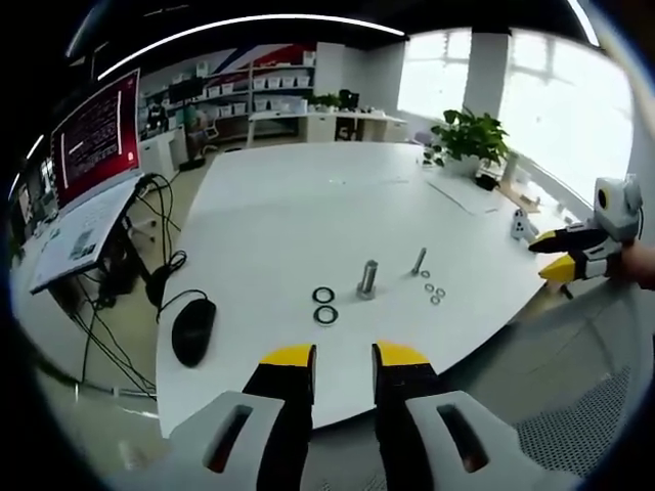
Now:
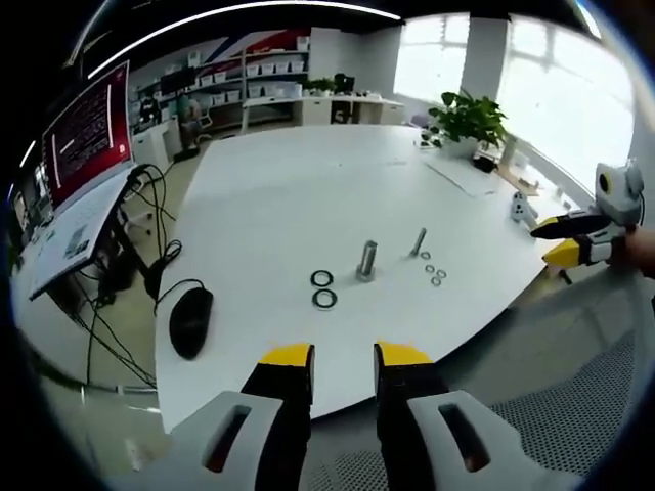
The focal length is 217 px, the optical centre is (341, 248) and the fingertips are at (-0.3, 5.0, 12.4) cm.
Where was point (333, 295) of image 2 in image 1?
[334, 311]
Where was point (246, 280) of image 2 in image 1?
[248, 294]
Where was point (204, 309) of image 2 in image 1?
[207, 320]
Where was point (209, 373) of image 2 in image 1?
[210, 382]
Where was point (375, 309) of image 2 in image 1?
[375, 326]
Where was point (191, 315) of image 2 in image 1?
[194, 325]
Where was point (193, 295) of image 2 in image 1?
[197, 305]
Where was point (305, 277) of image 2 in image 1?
[307, 294]
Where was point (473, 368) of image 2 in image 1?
[473, 383]
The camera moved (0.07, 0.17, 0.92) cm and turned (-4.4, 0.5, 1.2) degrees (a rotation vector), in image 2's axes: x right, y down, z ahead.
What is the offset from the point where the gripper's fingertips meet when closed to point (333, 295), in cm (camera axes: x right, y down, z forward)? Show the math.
In image 1: (334, 311)
Lens distortion: small
Without the rotation = (334, 311) rotated by (4.4, -0.5, -1.2) degrees = (333, 293)
Shift in y = 293 - 295 = -2 px, too small to triangulate
Depth by eye ≈ 31.3 cm
Right of the camera = (x - centre x) × depth / focal length = (333 - 341) × 31.3 / 217 = -1.2 cm
Down from the camera = (y - centre y) × depth / focal length = (295 - 248) × 31.3 / 217 = 6.8 cm
Offset = (right, down, depth) - fingertips = (-1.2, 6.8, 31.3) - (-0.3, 5.0, 12.4) = (-0.9, 1.8, 18.9) cm
Between the fingers? no
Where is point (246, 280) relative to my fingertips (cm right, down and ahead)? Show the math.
In image 1: (248, 294)
Lens distortion: small
Without the rotation = (248, 294) rotated by (4.4, -0.5, -1.2) degrees = (248, 279)
Shift in x = 248 - 246 = 2 px, too small to triangulate
Depth by eye ≈ 32.0 cm
Right of the camera ≈ -15.2 cm
Down from the camera ≈ 5.1 cm
Offset = (right, down, depth) - fingertips = (-15.2, 5.1, 32.0) - (-0.3, 5.0, 12.4) = (-14.9, 0.1, 19.6) cm
Between the fingers? no
